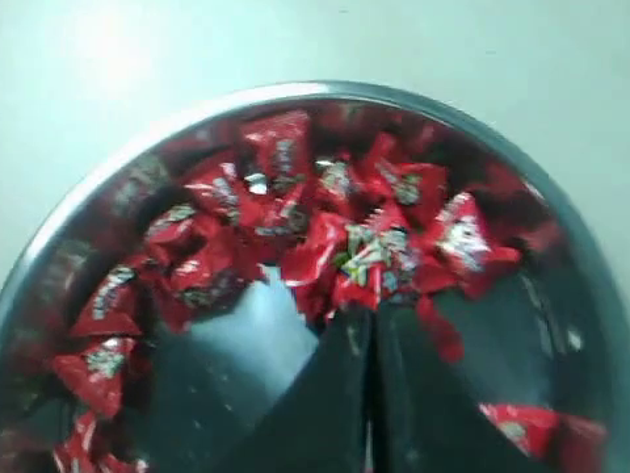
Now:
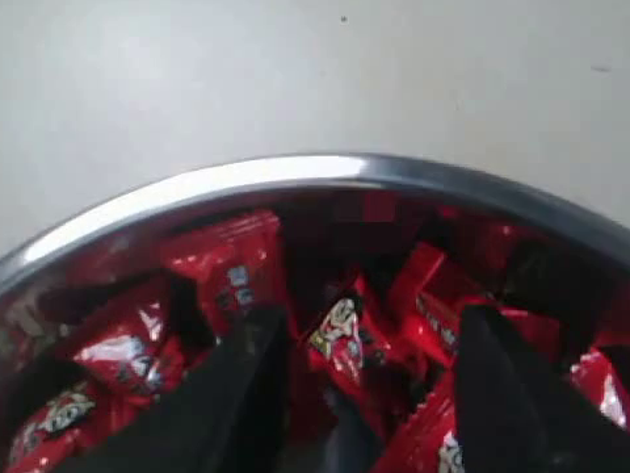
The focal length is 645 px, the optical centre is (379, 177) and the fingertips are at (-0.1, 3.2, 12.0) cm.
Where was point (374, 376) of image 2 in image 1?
[352, 197]
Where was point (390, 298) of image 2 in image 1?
[364, 161]
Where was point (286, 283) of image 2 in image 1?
[309, 150]
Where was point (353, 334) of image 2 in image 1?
[342, 177]
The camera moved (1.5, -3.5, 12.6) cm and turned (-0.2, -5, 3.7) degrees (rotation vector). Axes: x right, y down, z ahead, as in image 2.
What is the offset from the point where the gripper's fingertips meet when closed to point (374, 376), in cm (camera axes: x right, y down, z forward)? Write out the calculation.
Match in image 1: (352, 197)
Lens distortion: small
Corrected for the turn = (352, 197) rotated by (0.2, 5, -3.7) degrees = (410, 195)
Shift in y = 195 - 376 = -181 px
Pixels from centre = 195 - 177 = 18 px
Depth = (focal length * move down - pixels from centre * move ahead) / shift = (645 * (-3.5) - 18 * 12.6) / (-181) = (-2257.5 - 226.8) / (-181) = -2484.3 / (-181) = 13.7 cm
Right of the camera = (x - centre x) * depth / focal length = (374 - 379) * 13.7 / 645 = -0.1 cm
Down from the camera = (y - centre y) * depth / focal length = (376 - 177) * 13.7 / 645 = 4.2 cm
Offset = (right, down, depth) - fingertips = (-0.1, 4.2, 13.7) - (-0.1, 3.2, 12.0) = (0.0, 1.0, 1.7) cm
If I closed now, would that point be between the fingertips? maybe
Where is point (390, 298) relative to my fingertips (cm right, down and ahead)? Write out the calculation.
Match in image 1: (364, 161)
Lens distortion: small
Corrected for the turn = (364, 161) rotated by (0.2, 5, -3.7) degrees = (419, 158)
Shift in y = 158 - 298 = -140 px
Pixels from centre = 158 - 177 = -19 px
Depth = (focal length * move down - pixels from centre * move ahead) / shift = (645 * (-3.5) - (-19) * 12.6) / (-140) = (-2257.5 - (-239.4)) / (-140) = -2018.1 / (-140) = 14.4 cm
Right of the camera = (x - centre x) * depth / focal length = (390 - 379) * 14.4 / 645 = 0.2 cm
Down from the camera = (y - centre y) * depth / focal length = (298 - 177) * 14.4 / 645 = 2.7 cm
Offset = (right, down, depth) - fingertips = (0.2, 2.7, 14.4) - (-0.1, 3.2, 12.0) = (0.3, -0.5, 2.4) cm
If I closed now, would that point be between the fingertips? no
